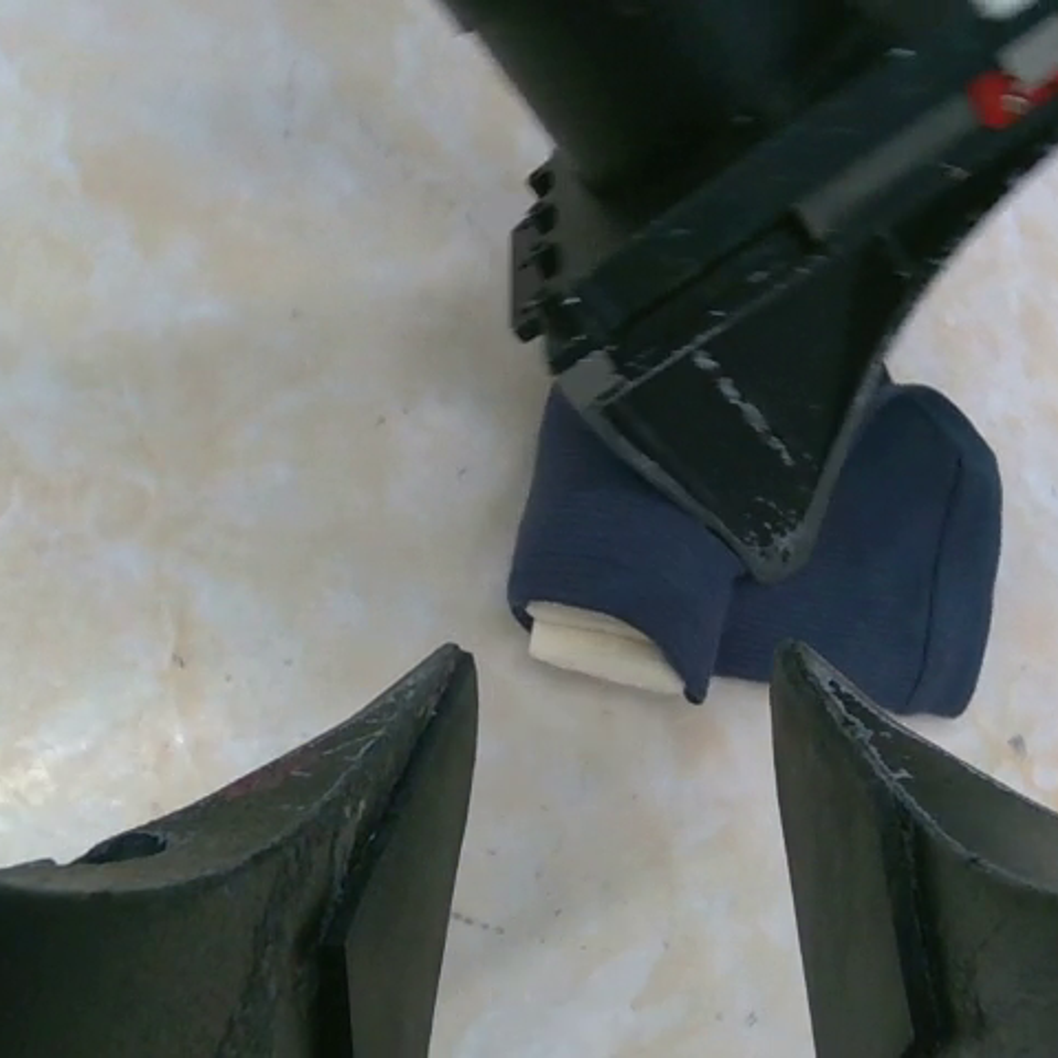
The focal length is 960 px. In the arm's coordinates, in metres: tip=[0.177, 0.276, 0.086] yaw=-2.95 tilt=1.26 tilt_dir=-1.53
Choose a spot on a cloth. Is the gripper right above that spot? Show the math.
Cloth: at (887, 600)
Spot straight below the gripper: (493, 733)
Error right in the image ≈ 0.096 m
Error up in the image ≈ 0.037 m
Image right, in the arm's axes = (cos(yaw), sin(yaw)) = (cos(-2.95), sin(-2.95)) = (-0.982, -0.190)
Image up, in the arm's axes = (-sin(yaw), cos(yaw)) = (0.190, -0.982)
Move = error right × image right + error up × image up = 0.096 × (-0.982, -0.190) + 0.037 × (0.190, -0.982) = (-0.087, -0.055) m
Goal = tip + move = (0.177, 0.276) + (-0.087, -0.055) = (0.090, 0.221) m
Distance to move = √((-0.087)² + (-0.055)²) = 0.103 m
Lined up (within 0.02 m)? 0.103 ≥ 0.02, so no
